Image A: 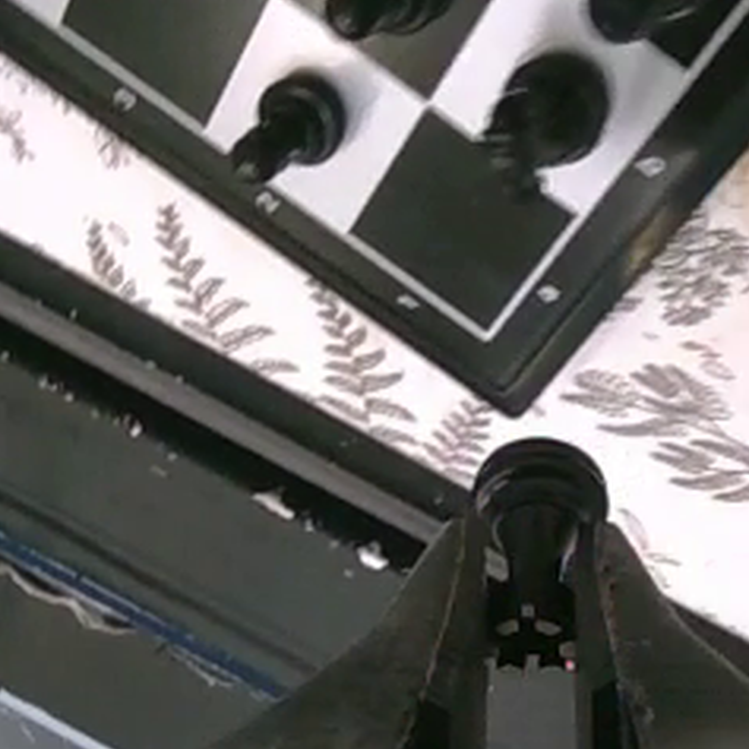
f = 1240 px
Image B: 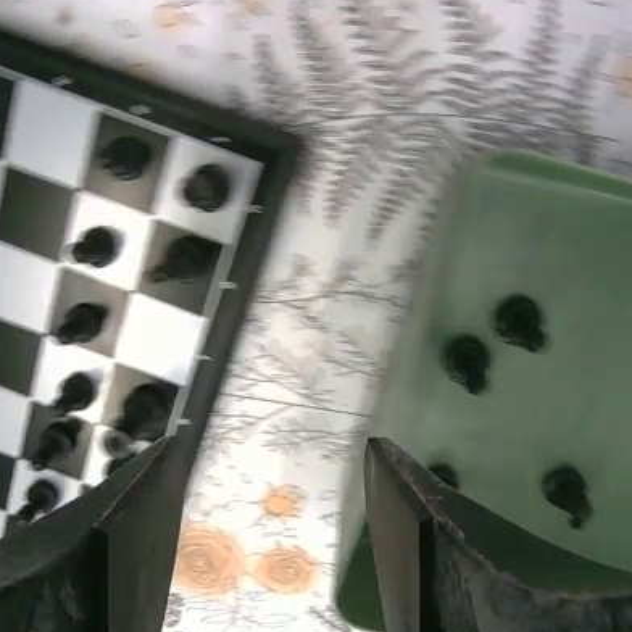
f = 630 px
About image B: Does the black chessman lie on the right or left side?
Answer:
left
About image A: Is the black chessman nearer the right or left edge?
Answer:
right
